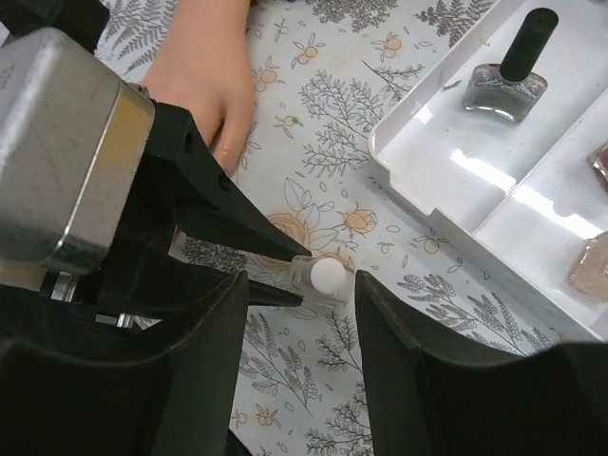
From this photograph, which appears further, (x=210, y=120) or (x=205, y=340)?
(x=210, y=120)

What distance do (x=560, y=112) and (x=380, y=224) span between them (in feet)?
0.43

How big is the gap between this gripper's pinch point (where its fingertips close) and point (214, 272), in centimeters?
3.9

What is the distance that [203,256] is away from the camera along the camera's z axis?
0.26 meters

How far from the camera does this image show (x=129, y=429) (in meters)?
0.06

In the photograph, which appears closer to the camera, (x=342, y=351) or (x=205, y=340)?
(x=205, y=340)

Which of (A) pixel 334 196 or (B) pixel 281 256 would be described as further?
(A) pixel 334 196

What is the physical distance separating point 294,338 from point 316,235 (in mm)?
67

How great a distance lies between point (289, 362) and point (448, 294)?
106 millimetres

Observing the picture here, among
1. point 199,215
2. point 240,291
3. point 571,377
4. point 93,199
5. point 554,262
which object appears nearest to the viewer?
point 571,377

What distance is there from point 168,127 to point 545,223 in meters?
0.21

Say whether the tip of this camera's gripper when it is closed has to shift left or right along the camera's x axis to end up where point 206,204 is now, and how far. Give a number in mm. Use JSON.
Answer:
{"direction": "left", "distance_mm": 41}

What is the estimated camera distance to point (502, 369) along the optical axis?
0.04m

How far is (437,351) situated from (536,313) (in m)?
0.17

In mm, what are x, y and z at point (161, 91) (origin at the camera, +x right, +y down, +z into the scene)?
(-98, -96, 252)

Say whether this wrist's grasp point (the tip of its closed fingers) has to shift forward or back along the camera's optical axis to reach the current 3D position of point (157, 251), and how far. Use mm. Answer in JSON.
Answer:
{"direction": "back", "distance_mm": 26}

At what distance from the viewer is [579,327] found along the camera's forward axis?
17.6cm

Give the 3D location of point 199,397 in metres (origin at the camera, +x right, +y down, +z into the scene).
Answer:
(-0.023, 0.037, 0.082)

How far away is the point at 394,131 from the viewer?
24.2cm

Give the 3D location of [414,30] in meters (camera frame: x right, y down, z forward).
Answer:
(0.079, -0.145, 0.266)

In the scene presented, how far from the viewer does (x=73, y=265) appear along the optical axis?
7.0cm

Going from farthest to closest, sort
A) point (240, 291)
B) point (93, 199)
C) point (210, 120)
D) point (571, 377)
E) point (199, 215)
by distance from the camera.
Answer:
point (210, 120) → point (199, 215) → point (240, 291) → point (93, 199) → point (571, 377)

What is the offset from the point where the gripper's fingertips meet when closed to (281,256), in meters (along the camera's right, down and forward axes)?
(-0.012, -0.005, 0.064)

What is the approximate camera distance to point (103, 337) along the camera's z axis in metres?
0.26

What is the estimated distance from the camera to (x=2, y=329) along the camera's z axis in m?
0.28

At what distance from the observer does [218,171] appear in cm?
16.2

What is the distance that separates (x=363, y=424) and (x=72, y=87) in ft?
0.71
